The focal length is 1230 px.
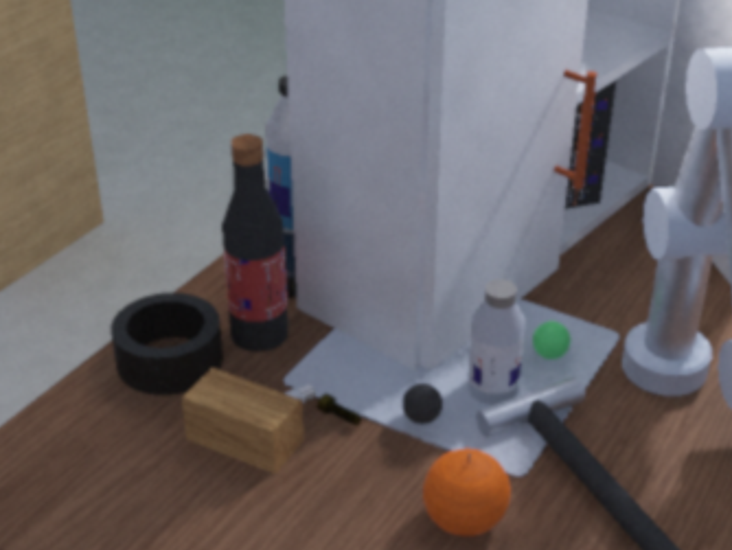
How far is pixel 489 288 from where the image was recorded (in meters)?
1.159

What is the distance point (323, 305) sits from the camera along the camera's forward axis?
4.291 ft

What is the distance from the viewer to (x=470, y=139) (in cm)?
113.4

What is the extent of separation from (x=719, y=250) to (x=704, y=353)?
0.136 m

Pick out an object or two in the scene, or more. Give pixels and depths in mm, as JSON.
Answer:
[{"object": "bottle", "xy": [253, 253], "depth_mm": 1213}]

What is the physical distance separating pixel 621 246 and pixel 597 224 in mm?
46

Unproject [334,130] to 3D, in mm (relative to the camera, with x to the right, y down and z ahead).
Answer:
(-30, -137, 1170)

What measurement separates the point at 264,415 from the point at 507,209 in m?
0.327

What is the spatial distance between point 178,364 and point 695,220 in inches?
20.21

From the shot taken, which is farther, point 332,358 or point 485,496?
point 332,358

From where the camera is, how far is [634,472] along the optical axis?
3.730ft

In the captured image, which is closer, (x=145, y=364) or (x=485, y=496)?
(x=485, y=496)

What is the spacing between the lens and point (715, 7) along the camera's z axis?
132.3 centimetres

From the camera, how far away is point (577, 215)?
4.809 ft

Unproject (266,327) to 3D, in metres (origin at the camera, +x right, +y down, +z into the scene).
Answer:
(-0.101, 0.054, 1.268)

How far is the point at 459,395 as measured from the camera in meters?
1.223

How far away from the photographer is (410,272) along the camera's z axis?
3.904 feet
